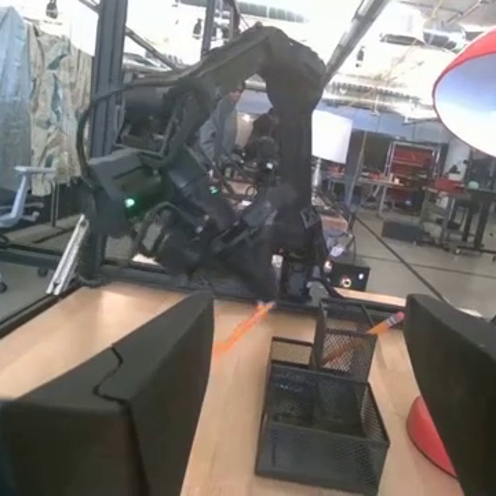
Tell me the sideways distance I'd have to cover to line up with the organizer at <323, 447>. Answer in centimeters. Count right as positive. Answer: 3.9
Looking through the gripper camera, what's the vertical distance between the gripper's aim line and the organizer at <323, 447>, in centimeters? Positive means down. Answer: 23.9
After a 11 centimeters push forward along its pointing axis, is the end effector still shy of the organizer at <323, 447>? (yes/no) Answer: yes
